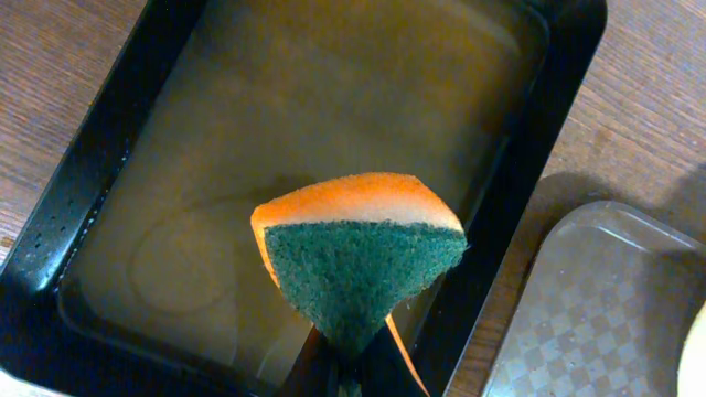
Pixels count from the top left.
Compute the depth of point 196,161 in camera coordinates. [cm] 18.1 centimeters.
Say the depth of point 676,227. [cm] 24.1 centimeters.
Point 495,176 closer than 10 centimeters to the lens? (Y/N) N.
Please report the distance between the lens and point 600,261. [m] 0.227 meters.
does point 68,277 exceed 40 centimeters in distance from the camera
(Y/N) N.
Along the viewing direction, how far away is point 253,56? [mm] 186 millimeters.
